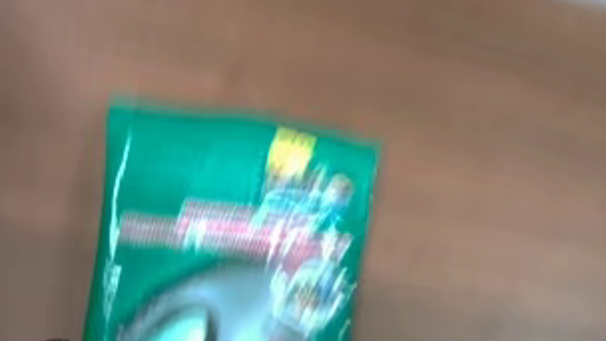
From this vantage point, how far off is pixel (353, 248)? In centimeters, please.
32.8 cm.
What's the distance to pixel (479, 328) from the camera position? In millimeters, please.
364 mm.
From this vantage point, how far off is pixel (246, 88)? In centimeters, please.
33.4 cm.
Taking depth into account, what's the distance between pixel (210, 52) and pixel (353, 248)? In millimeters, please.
122 mm.
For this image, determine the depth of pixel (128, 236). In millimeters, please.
297 mm.
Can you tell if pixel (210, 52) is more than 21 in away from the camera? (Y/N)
N.
